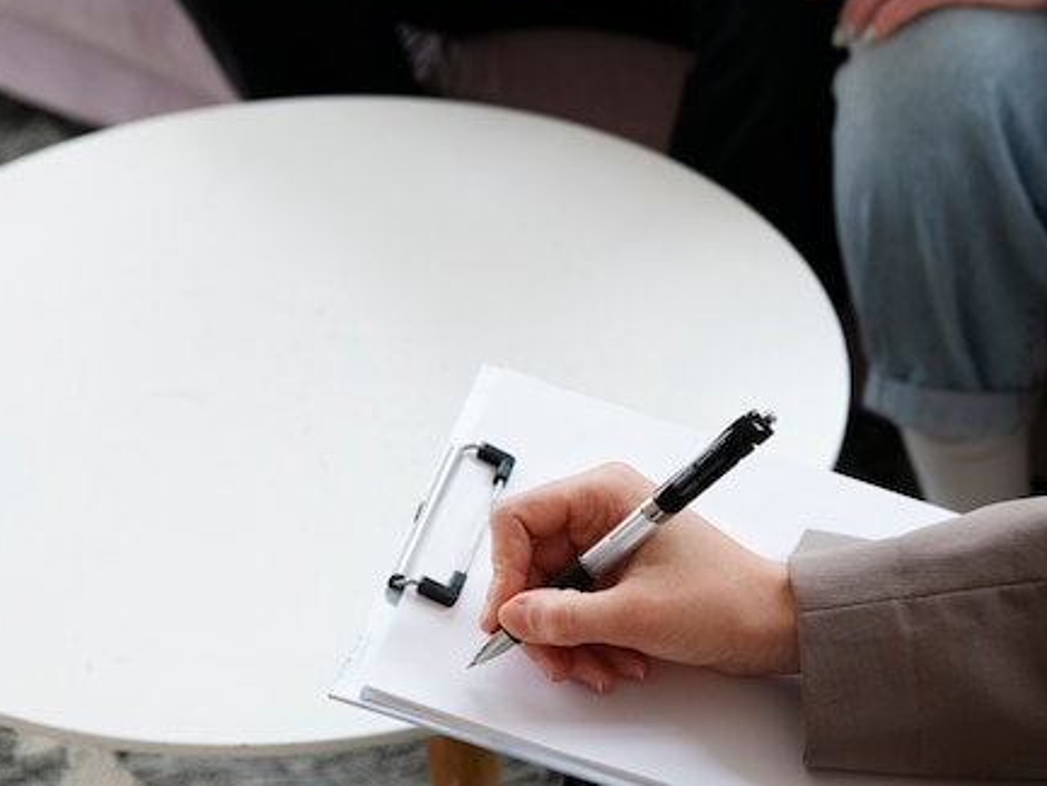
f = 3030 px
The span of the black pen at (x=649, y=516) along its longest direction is 0.5 ft.
